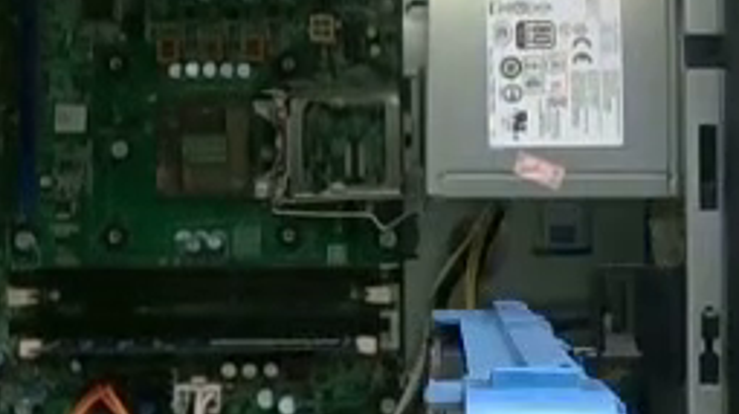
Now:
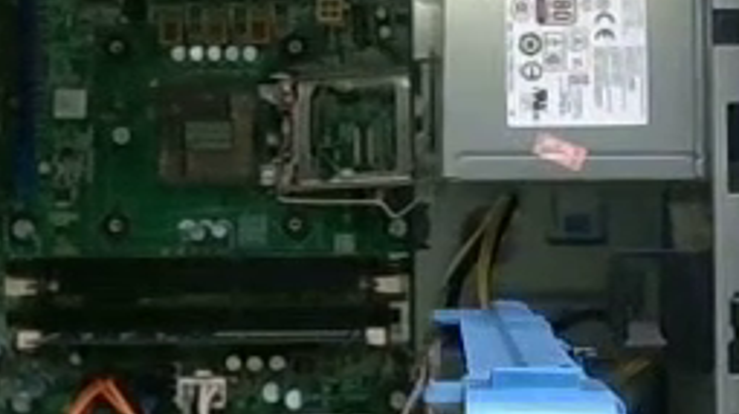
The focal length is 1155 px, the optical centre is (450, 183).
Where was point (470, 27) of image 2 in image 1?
[454, 50]
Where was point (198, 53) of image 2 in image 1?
[194, 70]
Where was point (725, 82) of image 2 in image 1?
[697, 105]
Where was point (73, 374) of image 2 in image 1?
[74, 381]
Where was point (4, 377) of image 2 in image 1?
[6, 384]
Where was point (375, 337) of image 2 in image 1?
[365, 345]
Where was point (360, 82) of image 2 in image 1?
[351, 98]
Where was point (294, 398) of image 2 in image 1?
[287, 404]
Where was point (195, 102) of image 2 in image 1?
[191, 117]
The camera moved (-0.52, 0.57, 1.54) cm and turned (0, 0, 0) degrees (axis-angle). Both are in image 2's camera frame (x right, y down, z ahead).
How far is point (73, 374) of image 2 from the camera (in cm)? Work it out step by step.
In image 1: (74, 381)
Lens distortion: small
With the camera's turn undone = (74, 381) rotated by (0, 0, 0) degrees = (74, 381)
Parallax in y = 381 - 374 = 7 px, too small to triangulate
Depth ≈ 47.1 cm
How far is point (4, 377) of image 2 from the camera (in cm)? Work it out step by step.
In image 1: (6, 384)
Lens distortion: small
With the camera's turn undone = (6, 384) rotated by (0, 0, 0) degrees = (6, 384)
Parallax in y = 384 - 377 = 7 px, too small to triangulate
Depth ≈ 47.4 cm
